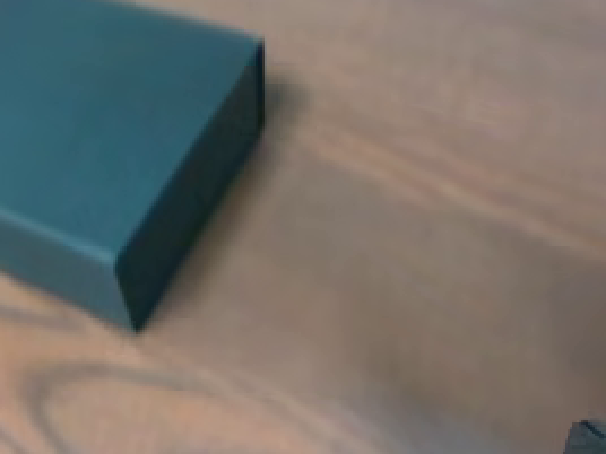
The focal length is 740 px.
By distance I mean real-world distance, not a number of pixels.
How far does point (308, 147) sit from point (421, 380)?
0.587ft

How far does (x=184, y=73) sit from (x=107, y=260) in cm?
13.5

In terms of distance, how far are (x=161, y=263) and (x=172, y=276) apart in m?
0.03

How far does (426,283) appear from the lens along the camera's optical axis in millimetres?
452

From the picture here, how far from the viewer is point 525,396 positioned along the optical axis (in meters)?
0.41

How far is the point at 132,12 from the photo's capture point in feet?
1.52

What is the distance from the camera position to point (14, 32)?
17.71 inches

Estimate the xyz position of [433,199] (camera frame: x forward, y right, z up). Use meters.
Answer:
(0.488, 0.081, 0.018)

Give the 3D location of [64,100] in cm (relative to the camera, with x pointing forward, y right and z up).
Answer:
(41.5, -14.0, 7.4)

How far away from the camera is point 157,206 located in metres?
0.38

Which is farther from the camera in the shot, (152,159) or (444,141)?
(444,141)

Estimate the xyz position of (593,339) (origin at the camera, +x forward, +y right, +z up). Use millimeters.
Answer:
(435, 159, -63)

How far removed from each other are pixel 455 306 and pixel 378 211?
7.9 cm

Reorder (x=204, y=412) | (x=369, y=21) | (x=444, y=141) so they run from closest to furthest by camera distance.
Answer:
1. (x=204, y=412)
2. (x=444, y=141)
3. (x=369, y=21)

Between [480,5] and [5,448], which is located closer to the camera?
[5,448]

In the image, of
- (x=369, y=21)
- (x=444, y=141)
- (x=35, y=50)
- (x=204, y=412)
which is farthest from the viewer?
(x=369, y=21)

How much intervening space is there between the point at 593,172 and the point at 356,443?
0.25 meters

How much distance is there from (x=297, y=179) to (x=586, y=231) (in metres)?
0.18

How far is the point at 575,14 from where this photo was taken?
600 mm

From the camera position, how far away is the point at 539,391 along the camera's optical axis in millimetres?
415

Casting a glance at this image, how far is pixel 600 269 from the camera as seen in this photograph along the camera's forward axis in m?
0.46

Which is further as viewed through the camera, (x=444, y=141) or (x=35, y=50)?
(x=444, y=141)

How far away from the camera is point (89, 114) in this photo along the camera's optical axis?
1.343 ft
